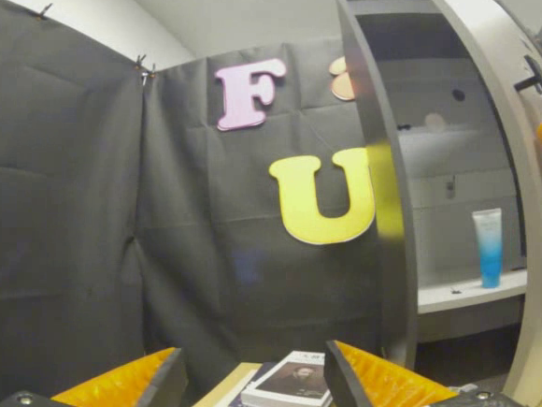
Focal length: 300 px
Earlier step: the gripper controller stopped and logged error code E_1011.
1. Find how much deeper point (102, 149) is than point (346, 27) in this image. Use mm.
roughly 489 mm
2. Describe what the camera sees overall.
Two orange and black gripper fingers reach in from the bottom, with a few flat items, including one with a dark portrait on it, between them. Behind them hangs black sheeting with a pink letter F, a yellow letter U and a partly hidden orange shape on it. On the right is a grey cabinet-like unit with a blue and white tube on a pale shelf.
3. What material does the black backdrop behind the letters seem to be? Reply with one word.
Fabric
4. what's the real distance point (305, 21) to the tube at (486, 248)
Use mm.
roughly 3072 mm
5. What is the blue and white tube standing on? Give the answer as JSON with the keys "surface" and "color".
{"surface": "shelf", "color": "white"}
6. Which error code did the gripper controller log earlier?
Error code E_1011
7. does the tube at (486, 248) exceed 770 mm in distance from the camera
(Y/N)
N
